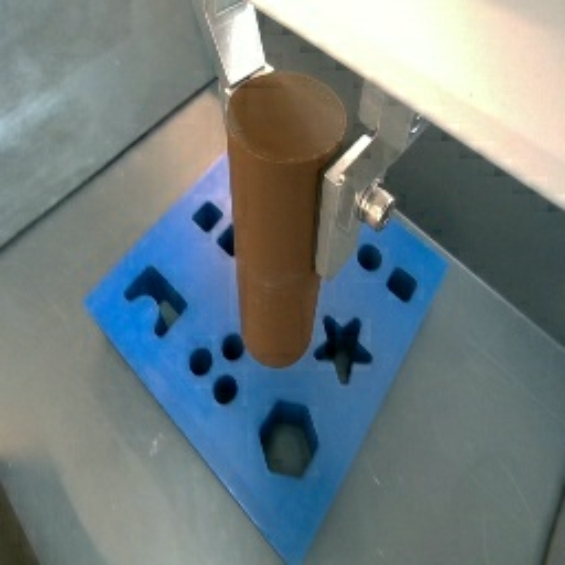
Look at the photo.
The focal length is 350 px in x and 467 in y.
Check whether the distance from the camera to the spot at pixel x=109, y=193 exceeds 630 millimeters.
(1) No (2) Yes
1
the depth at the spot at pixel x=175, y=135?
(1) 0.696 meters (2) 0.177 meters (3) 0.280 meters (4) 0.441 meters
4
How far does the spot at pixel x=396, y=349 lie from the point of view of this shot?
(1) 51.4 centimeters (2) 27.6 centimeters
2
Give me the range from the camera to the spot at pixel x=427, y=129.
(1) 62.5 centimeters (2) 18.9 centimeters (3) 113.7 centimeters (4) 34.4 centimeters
4
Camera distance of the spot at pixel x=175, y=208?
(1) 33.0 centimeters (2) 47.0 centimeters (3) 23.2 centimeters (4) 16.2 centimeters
1
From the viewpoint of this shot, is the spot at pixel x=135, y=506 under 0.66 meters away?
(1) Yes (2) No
1
